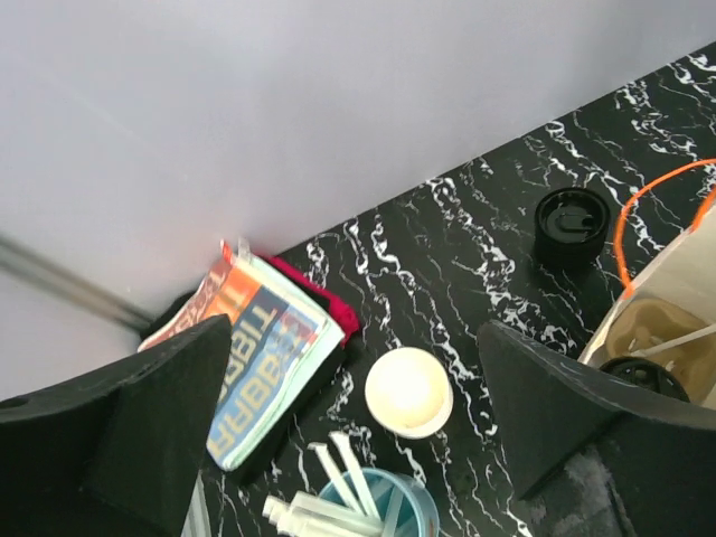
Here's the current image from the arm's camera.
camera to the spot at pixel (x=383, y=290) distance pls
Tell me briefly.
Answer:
Around 67.4 cm.
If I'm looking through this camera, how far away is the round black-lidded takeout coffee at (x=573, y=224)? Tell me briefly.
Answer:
57.4 cm.
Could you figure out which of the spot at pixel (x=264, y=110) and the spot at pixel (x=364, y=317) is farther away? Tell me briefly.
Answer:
The spot at pixel (x=364, y=317).
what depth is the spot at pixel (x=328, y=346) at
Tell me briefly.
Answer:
60.0 cm.
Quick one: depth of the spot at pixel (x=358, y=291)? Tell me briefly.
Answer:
Estimated at 68.4 cm.
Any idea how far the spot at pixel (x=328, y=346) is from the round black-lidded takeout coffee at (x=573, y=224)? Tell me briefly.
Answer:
I'd say 36.6 cm.
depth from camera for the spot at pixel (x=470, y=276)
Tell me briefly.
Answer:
Close to 64.6 cm.
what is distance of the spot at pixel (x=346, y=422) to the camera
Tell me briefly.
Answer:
It's 59.9 cm away.
